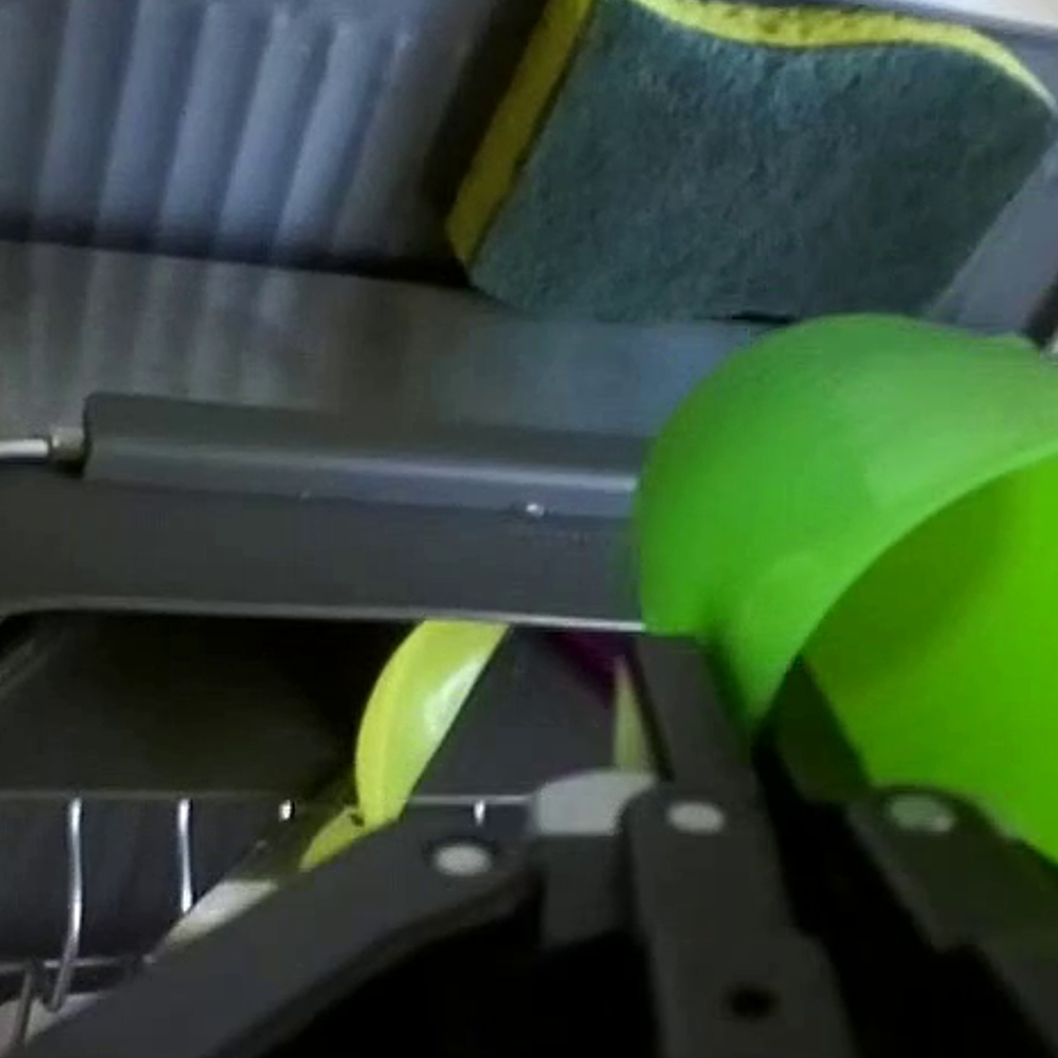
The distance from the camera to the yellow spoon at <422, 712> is twelve inches.
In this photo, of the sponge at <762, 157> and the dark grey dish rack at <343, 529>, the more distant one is the sponge.
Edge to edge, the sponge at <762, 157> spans three inches.
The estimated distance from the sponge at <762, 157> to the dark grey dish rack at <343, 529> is five inches.
